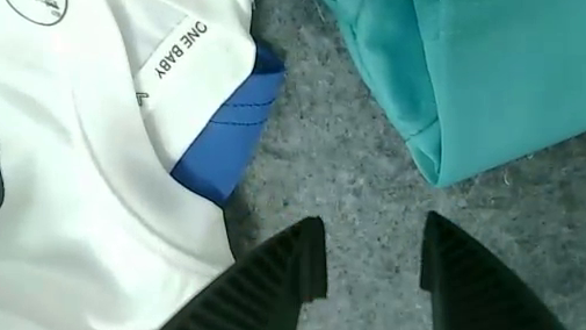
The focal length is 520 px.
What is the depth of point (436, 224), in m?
0.126
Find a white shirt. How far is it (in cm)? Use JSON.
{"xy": [93, 99], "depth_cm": 16.0}
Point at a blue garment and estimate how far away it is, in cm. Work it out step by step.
Position in the image: (233, 131)
Edge pixels: (195, 192), (280, 60)
Size in the image = sqrt((280 - 195)^2 + (192 - 60)^2) = 157 px
Real size: about 5.3 cm
Distance = focal length * real size / size in the image = 520 * 5.3 / 157 = 17.6 cm
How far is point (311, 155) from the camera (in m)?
0.191
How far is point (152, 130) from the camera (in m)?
0.170
